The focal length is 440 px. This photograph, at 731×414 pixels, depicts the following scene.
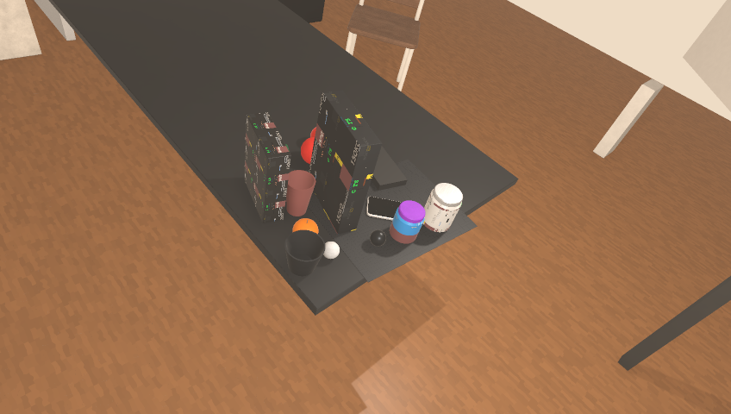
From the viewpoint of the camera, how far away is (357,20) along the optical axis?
272.3 cm

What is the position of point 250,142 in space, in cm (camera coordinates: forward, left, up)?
(107.0, 27.9, 15.6)

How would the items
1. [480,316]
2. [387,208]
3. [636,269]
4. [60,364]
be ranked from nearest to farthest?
1. [387,208]
2. [60,364]
3. [480,316]
4. [636,269]

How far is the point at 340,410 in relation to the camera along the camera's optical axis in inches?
60.34

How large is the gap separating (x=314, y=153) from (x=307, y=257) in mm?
286

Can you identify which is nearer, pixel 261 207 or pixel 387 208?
pixel 261 207

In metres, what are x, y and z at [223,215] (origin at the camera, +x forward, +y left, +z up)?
(2.022, 0.651, -0.038)

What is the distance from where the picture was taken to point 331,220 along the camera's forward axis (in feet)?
3.79

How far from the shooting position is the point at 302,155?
127.9 centimetres

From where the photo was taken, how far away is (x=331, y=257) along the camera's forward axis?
105.8cm

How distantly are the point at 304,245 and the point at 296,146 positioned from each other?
0.41 meters

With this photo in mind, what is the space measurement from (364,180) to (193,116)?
0.65m

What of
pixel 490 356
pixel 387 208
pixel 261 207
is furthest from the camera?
pixel 490 356

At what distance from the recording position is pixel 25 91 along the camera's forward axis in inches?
90.91

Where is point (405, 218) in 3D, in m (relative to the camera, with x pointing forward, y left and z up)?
(1.103, -0.100, -0.029)

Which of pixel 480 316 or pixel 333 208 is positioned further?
pixel 480 316

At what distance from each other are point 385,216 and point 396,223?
81 millimetres

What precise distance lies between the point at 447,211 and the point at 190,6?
1.44 m

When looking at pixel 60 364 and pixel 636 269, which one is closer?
pixel 60 364

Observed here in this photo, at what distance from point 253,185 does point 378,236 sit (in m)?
0.35

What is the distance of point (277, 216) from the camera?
111.7 cm

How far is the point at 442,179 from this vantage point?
139.2 cm

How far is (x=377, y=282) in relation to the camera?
1945 millimetres
